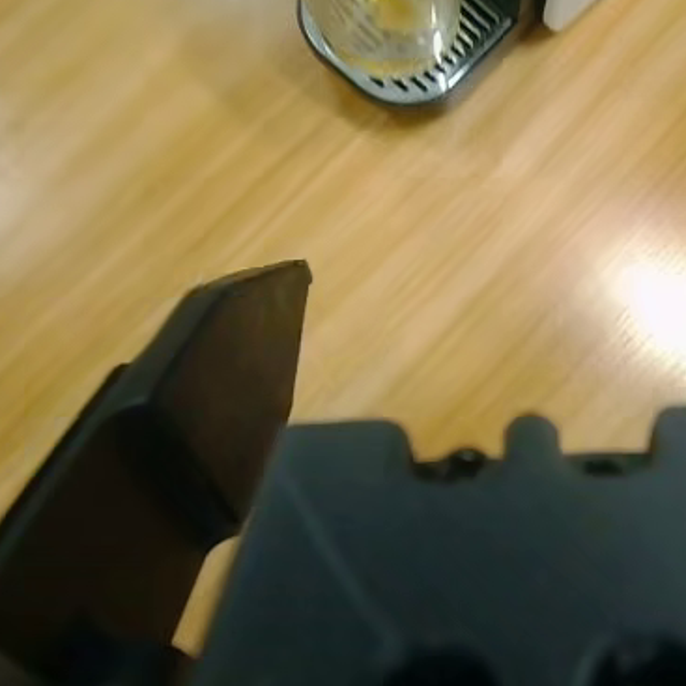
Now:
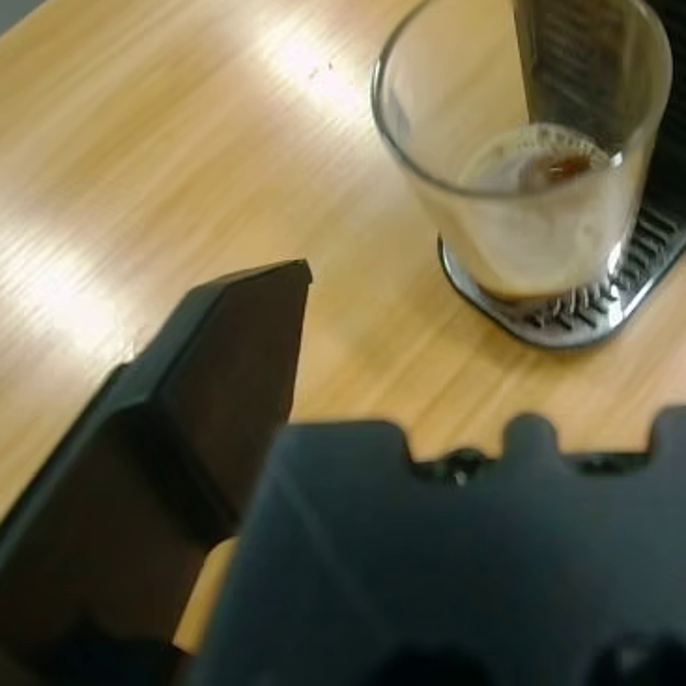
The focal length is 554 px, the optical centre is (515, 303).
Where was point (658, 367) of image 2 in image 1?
[477, 135]
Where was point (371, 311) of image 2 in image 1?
[236, 68]
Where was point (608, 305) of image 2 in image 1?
[437, 75]
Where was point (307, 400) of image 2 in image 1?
[179, 139]
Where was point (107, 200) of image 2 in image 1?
out of view
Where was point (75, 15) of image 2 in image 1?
out of view
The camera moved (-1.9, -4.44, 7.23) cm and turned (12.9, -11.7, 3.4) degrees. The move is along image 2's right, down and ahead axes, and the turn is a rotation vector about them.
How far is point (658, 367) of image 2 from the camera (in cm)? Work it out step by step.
Match in image 1: (477, 135)
Lens distortion: small
Without the rotation = (477, 135) rotated by (-12.9, 11.7, -3.4) degrees = (584, 263)
Parallax in y = 263 - 367 = -104 px
Pixels from centre = 263 - 303 = -40 px
Depth = (focal length * move down - pixels from centre * move ahead) / parallax = (554 * (-4.44) - (-40) * 7.23) / (-104) = (-2459.76 - (-289.2)) / (-104) = -2170.56 / (-104) = 20.9 cm
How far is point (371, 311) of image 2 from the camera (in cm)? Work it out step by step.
Match in image 1: (236, 68)
Lens distortion: small
Without the rotation = (236, 68) rotated by (-12.9, 11.7, -3.4) degrees = (370, 228)
Parallax in y = 228 - 311 = -83 px
Pixels from centre = 228 - 303 = -75 px
Depth = (focal length * move down - pixels from centre * move ahead) / parallax = (554 * (-4.44) - (-75) * 7.23) / (-83) = (-2459.76 - (-542.25)) / (-83) = -1917.51 / (-83) = 23.1 cm
